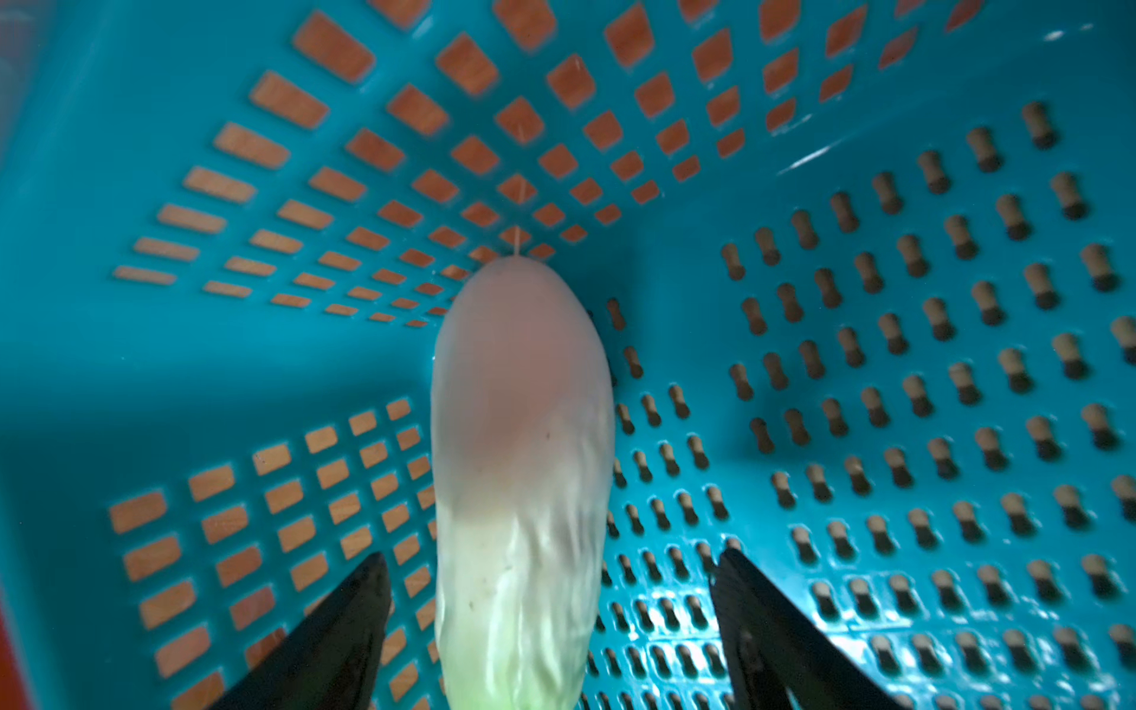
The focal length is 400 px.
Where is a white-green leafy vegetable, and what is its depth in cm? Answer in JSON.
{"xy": [522, 425], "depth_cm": 9.3}
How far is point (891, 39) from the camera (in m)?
0.08
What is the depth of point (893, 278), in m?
0.10
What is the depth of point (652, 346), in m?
0.12
